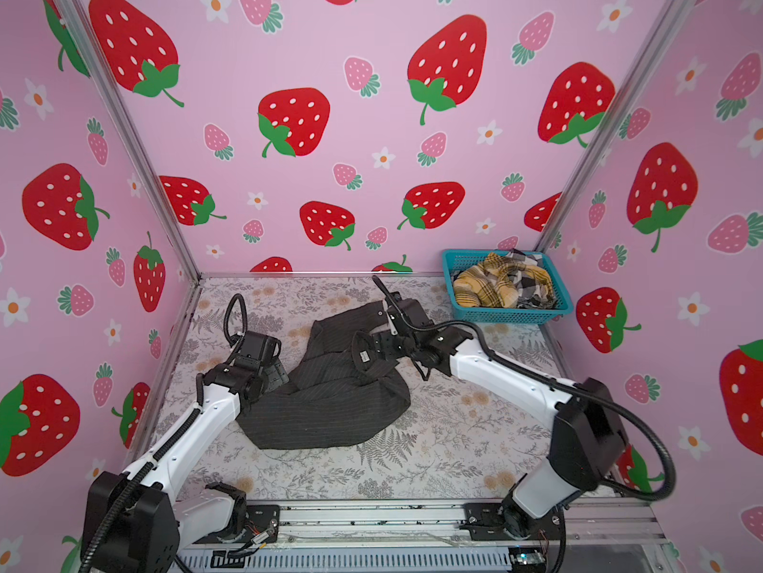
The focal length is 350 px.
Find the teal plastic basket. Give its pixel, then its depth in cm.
(453, 259), 117.6 cm
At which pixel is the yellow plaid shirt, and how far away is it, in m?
(469, 285), 1.052 m
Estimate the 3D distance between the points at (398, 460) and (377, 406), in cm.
13.4
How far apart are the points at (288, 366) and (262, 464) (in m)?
0.271
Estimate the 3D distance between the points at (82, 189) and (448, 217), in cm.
95.9
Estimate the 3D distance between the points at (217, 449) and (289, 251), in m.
0.656
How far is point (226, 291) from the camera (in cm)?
119.0
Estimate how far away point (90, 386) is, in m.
0.766
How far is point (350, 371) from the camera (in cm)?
97.6
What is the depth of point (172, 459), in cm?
45.0
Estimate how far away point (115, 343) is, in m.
0.837
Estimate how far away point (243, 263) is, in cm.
123.1
